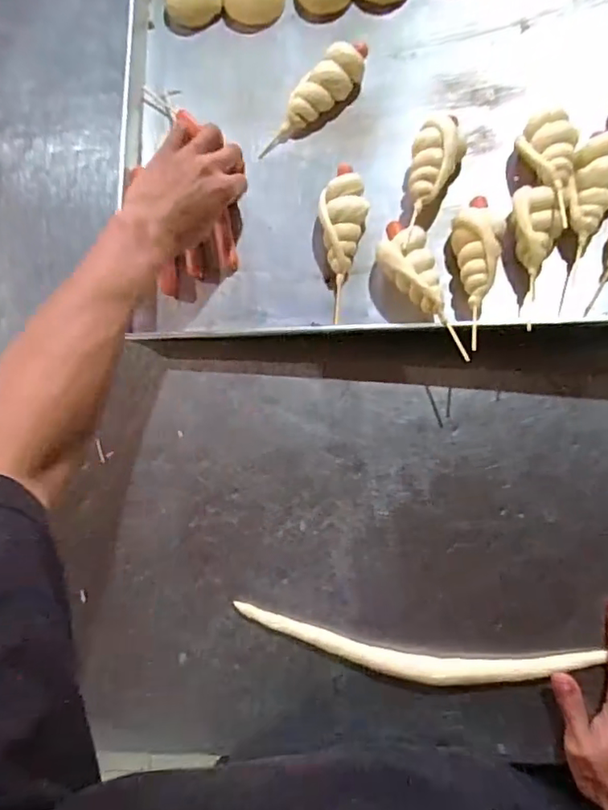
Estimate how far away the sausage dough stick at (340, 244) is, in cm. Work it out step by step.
Endpoints: (361, 178), (333, 321)
Real size ≈ 13.7 cm
Size in pixels = √((361 − 333)² + (321 − 178)²) = 146 px
Focal length ≈ 550 px
Depth = focal length × real size ÷ size in pixels = 550 × 13.7 ÷ 146 = 51.6 cm
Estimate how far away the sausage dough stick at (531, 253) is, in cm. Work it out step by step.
Endpoints: (514, 193), (531, 329)
Real size ≈ 12.0 cm
Size in pixels = √((531 − 514)² + (329 − 193)²) = 137 px
Depth = focal length × real size ÷ size in pixels = 550 × 12.0 ÷ 137 = 48.2 cm
